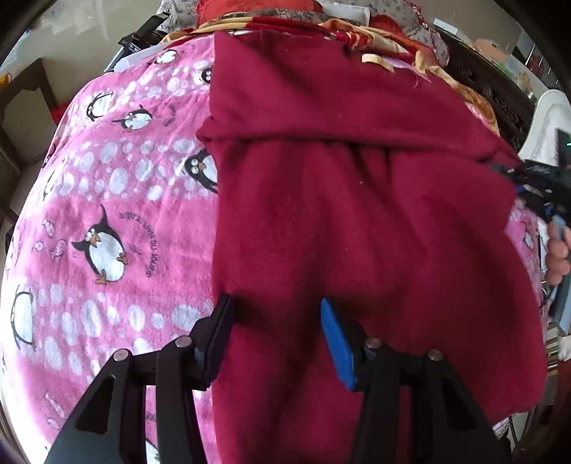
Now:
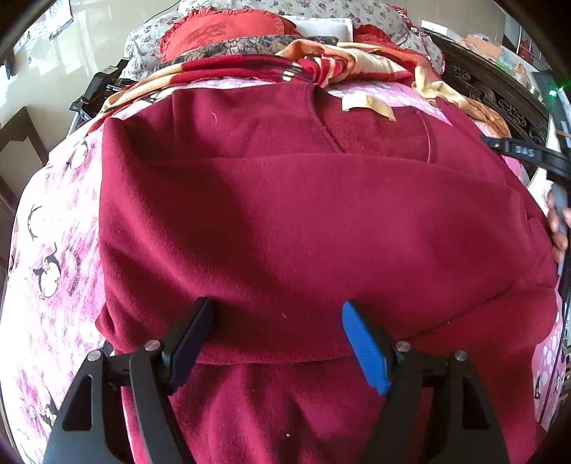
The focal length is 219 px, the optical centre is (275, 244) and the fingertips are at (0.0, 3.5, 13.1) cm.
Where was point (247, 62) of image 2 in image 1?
[298, 26]
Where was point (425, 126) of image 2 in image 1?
[416, 81]
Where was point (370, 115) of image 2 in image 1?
[378, 68]
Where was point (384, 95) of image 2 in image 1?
[389, 63]
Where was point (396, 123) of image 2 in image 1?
[395, 75]
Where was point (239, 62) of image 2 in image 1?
[292, 25]
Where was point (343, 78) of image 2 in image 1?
[363, 48]
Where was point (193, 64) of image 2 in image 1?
[259, 18]
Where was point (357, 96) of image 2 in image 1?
[371, 56]
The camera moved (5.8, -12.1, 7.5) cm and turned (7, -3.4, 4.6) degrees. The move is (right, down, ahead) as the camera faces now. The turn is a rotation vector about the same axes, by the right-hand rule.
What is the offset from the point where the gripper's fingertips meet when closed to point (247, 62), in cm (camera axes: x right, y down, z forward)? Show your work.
In image 1: (298, 26)
Lens distortion: too large to triangulate
Depth ≈ 18.6 cm
Right of the camera ≈ -3.3 cm
Down from the camera ≈ -20.9 cm
Offset = (right, down, depth) − fingertips = (-3.3, -20.9, 18.6) − (0.0, 3.5, 13.1) = (-3.3, -24.4, 5.5) cm
Between the fingers? no
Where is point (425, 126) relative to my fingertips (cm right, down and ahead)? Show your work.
In image 1: (416, 81)
Lens distortion: too large to triangulate
Depth ≈ 13.9 cm
Right of the camera ≈ 13.2 cm
Down from the camera ≈ -10.4 cm
Offset = (right, down, depth) − fingertips = (13.2, -10.4, 13.9) − (0.0, 3.5, 13.1) = (13.2, -13.9, 0.8) cm
Between the fingers? no
